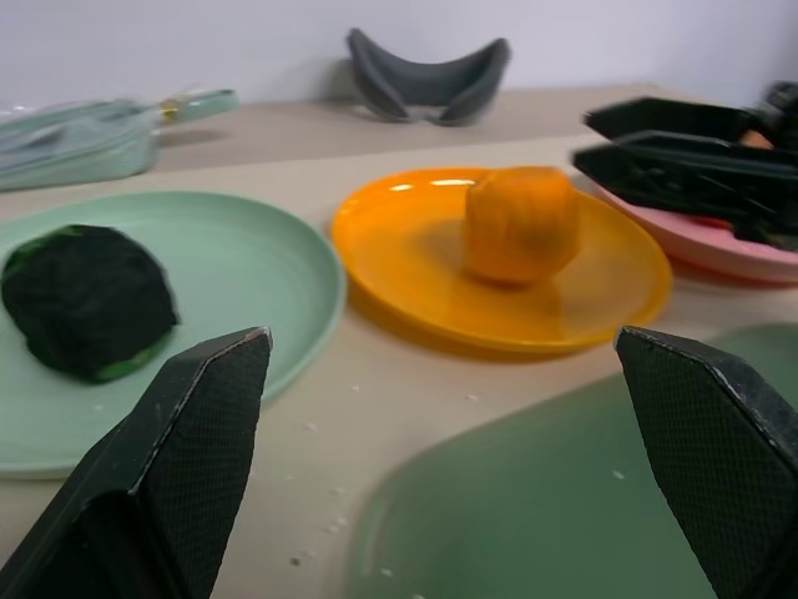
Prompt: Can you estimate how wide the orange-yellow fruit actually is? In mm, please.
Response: approximately 60 millimetres

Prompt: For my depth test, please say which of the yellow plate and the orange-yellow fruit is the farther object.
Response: the yellow plate

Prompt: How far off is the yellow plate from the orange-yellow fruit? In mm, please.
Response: approximately 67 millimetres

